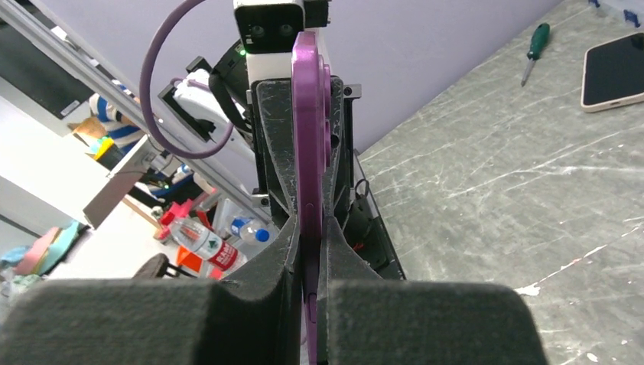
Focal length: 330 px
(1) Is the spot at pixel [411, 102] nearer the camera than the spot at pixel [613, 81], or is it the reverse? Use a full sentence.
Solution: Looking at the spot at pixel [411, 102] and the spot at pixel [613, 81], the camera sits closer to the spot at pixel [613, 81].
(2) Kindly provide the distance between the spot at pixel [205, 107] and the spot at pixel [603, 44]. Reply in plain English.
Solution: Straight-line distance, the spot at pixel [205, 107] to the spot at pixel [603, 44]: 62.1 centimeters.
(3) I'm checking: the spot at pixel [276, 56] further than 10 centimeters from the camera?
Solution: Yes
(4) In this picture, how far from the camera is the spot at pixel [205, 107]? Use a full sentence.
Solution: In camera coordinates, the spot at pixel [205, 107] has a depth of 45.8 centimeters.
(5) How much distance separates the camera from the spot at pixel [603, 44]? Use a full sentence.
Solution: From the lens, the spot at pixel [603, 44] is about 51.2 centimeters away.
(6) Say the depth of the spot at pixel [11, 114]. Use a full sentence.
Solution: The range from the camera to the spot at pixel [11, 114] is 283.4 centimeters.
(7) What's the z-distance of the spot at pixel [515, 225] from the camera? Use a full sentence.
Solution: The depth at the spot at pixel [515, 225] is 42.7 centimeters.
